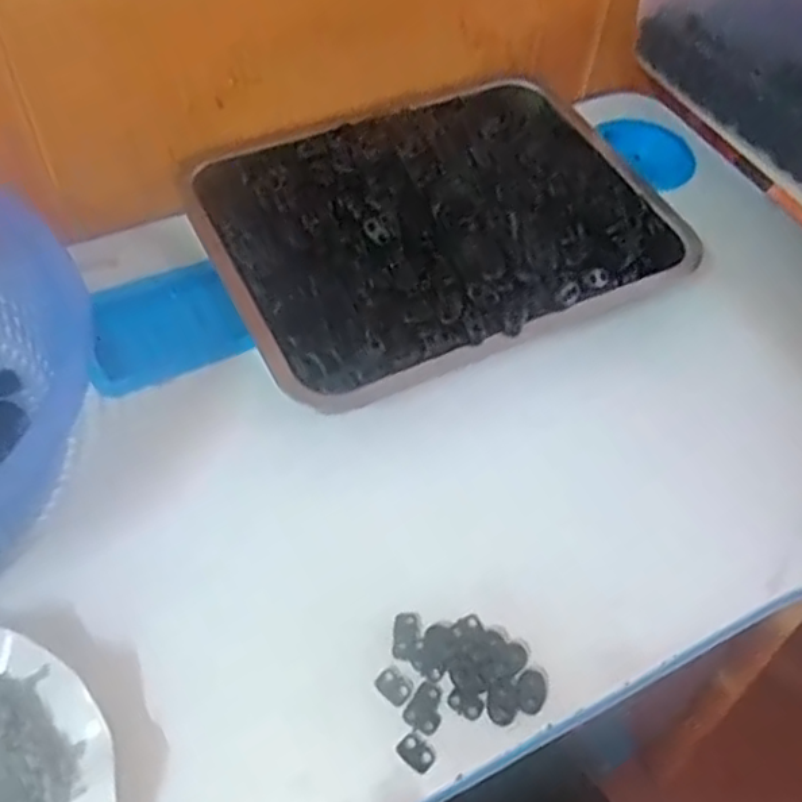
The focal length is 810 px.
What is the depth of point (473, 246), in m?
0.532
